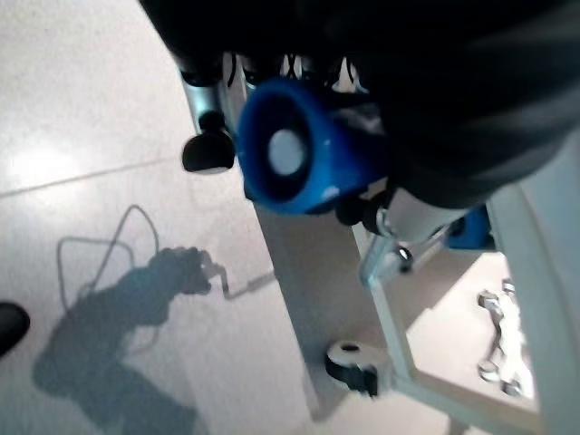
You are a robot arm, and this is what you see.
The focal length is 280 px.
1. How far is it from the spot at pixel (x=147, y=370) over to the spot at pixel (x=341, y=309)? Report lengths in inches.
About 14.9 in
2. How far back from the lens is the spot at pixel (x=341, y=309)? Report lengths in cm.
About 62.2 cm
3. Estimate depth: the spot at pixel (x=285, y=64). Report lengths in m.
About 0.140 m
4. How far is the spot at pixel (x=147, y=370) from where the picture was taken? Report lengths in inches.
About 16.6 in
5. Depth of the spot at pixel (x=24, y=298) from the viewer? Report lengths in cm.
About 36.0 cm
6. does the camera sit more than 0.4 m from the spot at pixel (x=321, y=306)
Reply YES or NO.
YES
